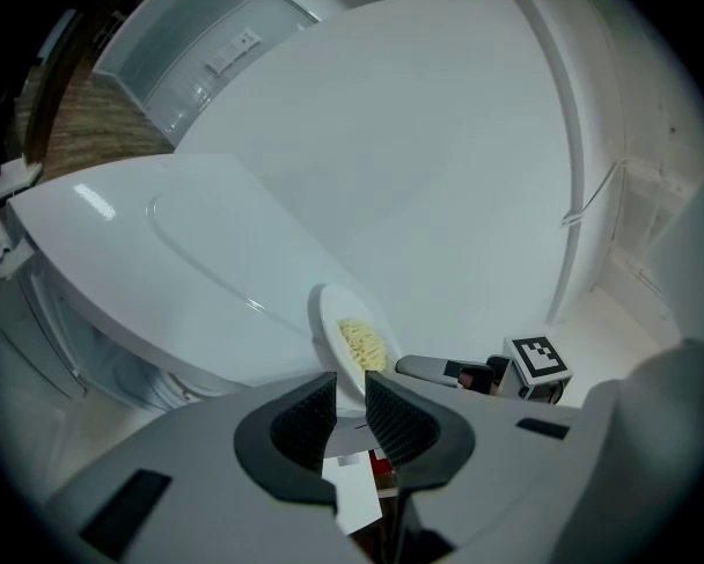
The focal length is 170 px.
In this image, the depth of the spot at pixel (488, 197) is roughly 0.442 metres.
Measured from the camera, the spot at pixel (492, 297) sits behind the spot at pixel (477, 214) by 0.166 metres.
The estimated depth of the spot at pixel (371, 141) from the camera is 0.338 metres.
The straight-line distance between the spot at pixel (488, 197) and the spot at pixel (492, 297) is 0.426 metres.
